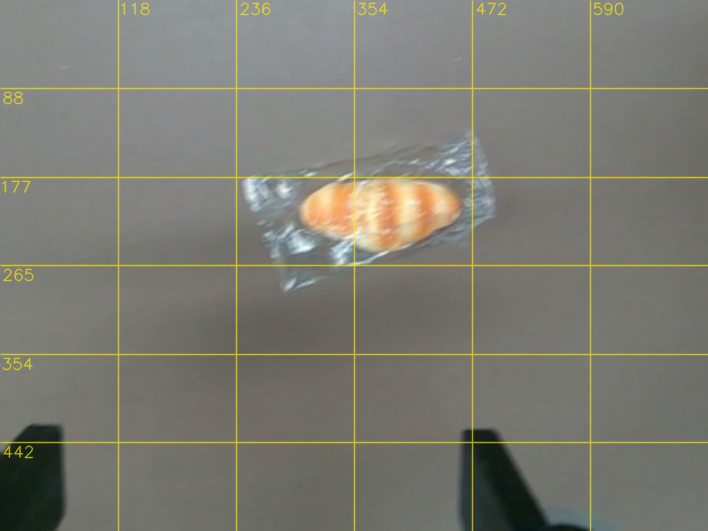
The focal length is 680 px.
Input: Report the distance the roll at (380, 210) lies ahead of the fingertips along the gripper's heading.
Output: 0.395 m.
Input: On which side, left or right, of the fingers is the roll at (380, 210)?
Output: Right.
